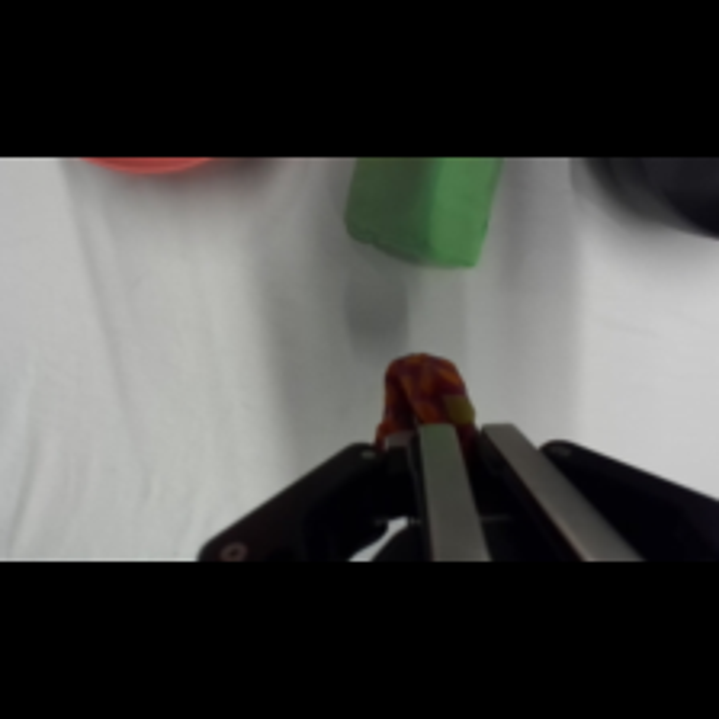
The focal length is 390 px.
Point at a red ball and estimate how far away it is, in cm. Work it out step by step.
Location: (422, 386)
Endpoints: (386, 401), (467, 401)
Span in the image = 467 − 386 = 81 px
Actual span ≈ 2.9 cm
Depth = focal length × actual span / span in the image = 390 × 2.9 / 81 = 14.0 cm
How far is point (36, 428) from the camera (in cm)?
30.6
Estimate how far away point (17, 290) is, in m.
0.282
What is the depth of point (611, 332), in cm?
30.9
